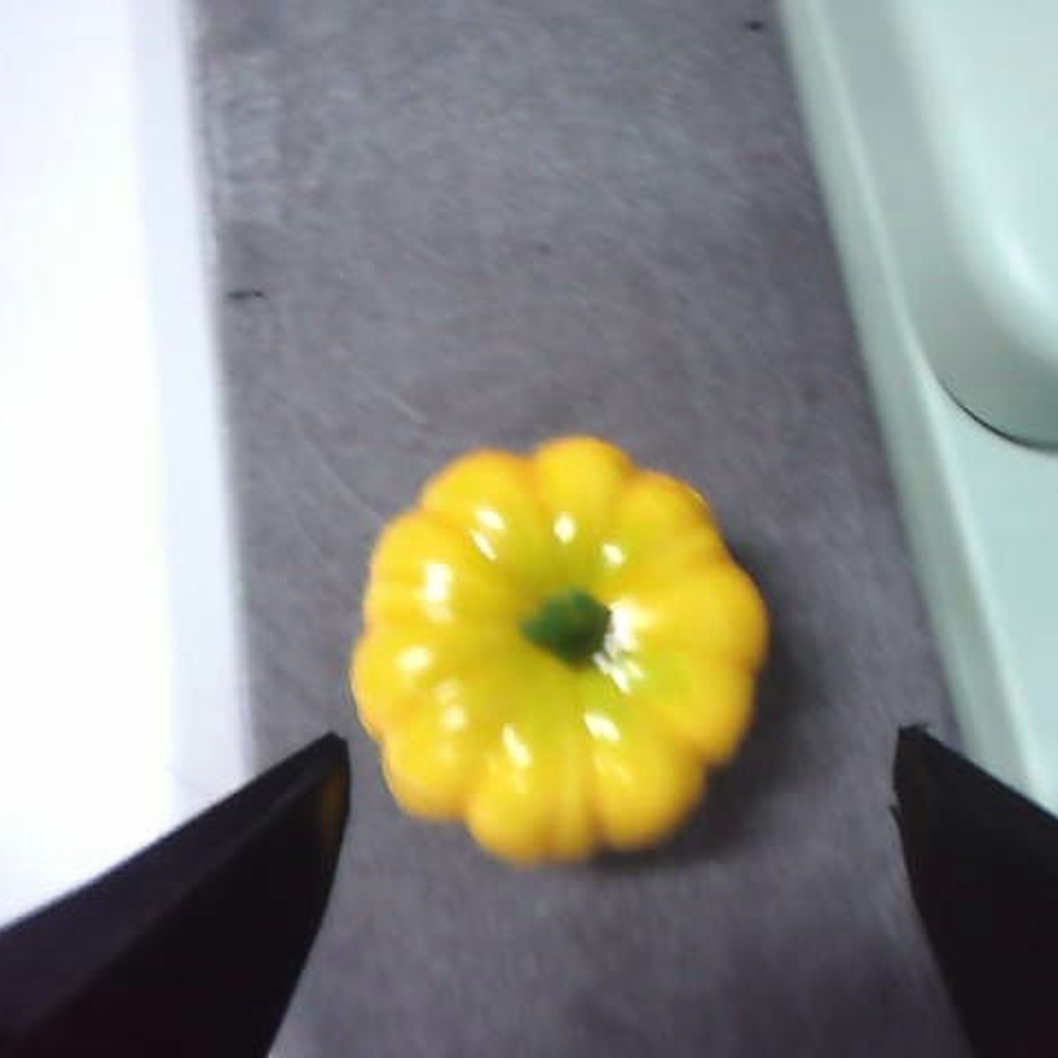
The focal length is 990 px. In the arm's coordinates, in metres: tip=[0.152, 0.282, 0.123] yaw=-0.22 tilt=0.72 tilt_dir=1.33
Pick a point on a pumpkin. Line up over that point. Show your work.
Pumpkin: at (563, 640)
Going straight down, the gripper lands at: (617, 795)
Offset right in the image ≈ -0.010 m
Offset up in the image ≈ 0.026 m
Image right, in the arm's axes = (cos(yaw), sin(yaw)) = (cos(-0.22), sin(-0.22)) = (0.976, -0.218)
Image up, in the arm's axes = (-sin(yaw), cos(yaw)) = (0.218, 0.976)
Move = offset right · image right + offset up · image up = -0.010 · (0.976, -0.218) + 0.026 · (0.218, 0.976) = (-0.004, 0.028) m
Goal = tip + move = (0.152, 0.282) + (-0.004, 0.028) = (0.148, 0.310) m
Distance to move = √((-0.004)² + 0.028²) = 0.028 m
Already lined up (within 0.02 m)? 0.028 ≥ 0.02, so no
